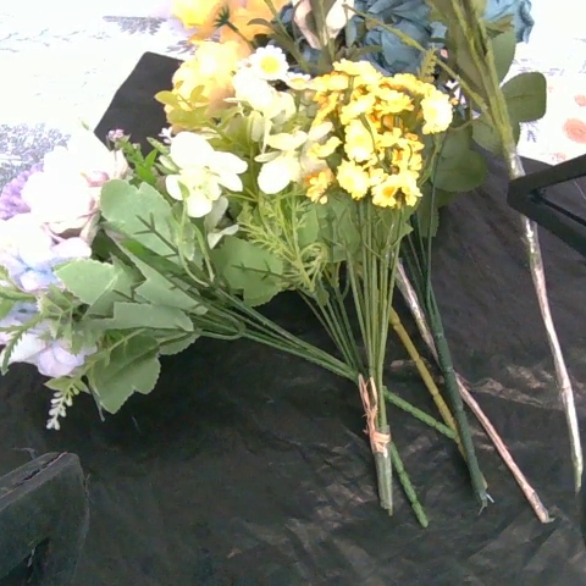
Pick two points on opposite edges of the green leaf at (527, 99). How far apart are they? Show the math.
Actual span: about 3.6 cm
Edges: (521, 73), (533, 119)
Apparent span = sqrt((533 - 521)^2 + (119 - 73)^2) = 48 px
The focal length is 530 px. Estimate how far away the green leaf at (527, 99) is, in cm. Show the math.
Distance = focal length * actual span / apparent span = 530 * 3.6 / 48 = 39.8 cm
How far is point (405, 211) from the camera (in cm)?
33.2
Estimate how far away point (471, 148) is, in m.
0.427
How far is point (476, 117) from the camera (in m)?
0.407
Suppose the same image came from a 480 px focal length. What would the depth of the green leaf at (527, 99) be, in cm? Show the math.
Distance = focal length * actual span / apparent span = 480 * 3.6 / 48 = 36.0 cm
